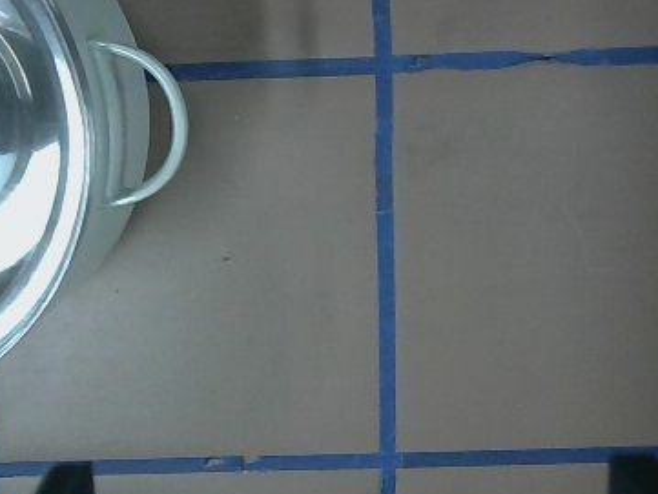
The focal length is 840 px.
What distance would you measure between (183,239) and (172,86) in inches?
6.12

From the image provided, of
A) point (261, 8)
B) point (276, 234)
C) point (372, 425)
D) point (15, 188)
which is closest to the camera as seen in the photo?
point (15, 188)

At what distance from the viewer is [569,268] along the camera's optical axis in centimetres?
50.2

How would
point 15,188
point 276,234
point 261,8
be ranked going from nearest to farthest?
1. point 15,188
2. point 261,8
3. point 276,234

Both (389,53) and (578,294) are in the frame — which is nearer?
(389,53)

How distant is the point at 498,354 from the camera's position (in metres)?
0.514

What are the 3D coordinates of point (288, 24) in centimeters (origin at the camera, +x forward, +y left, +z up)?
(46.0, 2.2, 12.4)

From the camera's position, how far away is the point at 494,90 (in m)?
0.473

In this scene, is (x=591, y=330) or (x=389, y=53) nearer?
(x=389, y=53)

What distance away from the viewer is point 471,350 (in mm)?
512

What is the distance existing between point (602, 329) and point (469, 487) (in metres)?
0.126

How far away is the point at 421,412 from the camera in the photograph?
1.710 feet

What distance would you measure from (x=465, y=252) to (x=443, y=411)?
9.9 centimetres

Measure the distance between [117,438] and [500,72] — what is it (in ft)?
1.030

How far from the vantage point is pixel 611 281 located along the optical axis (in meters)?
0.504

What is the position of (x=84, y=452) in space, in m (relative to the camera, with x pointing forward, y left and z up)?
(0.521, 0.149, -0.125)

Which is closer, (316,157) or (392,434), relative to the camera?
(316,157)

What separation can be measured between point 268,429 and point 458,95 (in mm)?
229

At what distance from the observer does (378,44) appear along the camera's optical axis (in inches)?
18.29

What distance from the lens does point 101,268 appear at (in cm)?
49.2

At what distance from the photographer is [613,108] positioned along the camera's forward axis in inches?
18.84

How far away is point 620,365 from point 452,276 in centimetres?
11.5

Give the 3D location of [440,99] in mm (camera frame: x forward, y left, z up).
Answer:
(474, -63, 83)
